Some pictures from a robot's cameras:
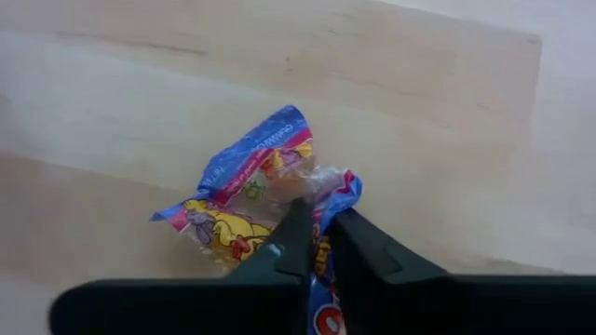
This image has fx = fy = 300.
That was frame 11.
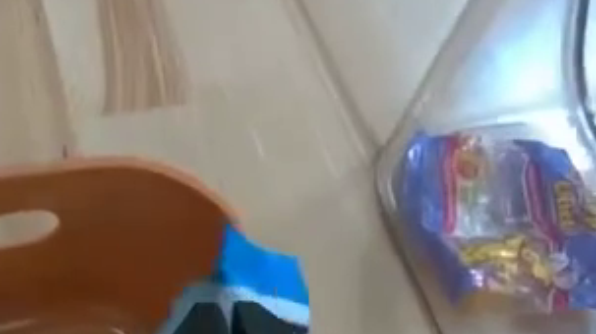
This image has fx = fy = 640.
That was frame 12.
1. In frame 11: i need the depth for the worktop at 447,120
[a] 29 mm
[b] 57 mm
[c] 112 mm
[c]
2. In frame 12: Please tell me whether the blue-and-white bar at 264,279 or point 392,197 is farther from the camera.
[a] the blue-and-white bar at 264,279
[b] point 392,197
[b]
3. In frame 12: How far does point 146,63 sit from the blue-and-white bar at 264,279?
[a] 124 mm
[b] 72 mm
[a]
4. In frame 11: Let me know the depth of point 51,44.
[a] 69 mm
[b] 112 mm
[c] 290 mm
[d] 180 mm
[b]
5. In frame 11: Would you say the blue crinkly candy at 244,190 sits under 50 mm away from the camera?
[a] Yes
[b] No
[b]
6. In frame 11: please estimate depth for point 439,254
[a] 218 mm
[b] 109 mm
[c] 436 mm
[b]
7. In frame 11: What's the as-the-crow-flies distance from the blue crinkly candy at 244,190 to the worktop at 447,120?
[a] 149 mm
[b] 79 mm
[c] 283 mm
[b]
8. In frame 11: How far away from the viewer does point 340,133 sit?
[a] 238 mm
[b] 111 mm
[b]
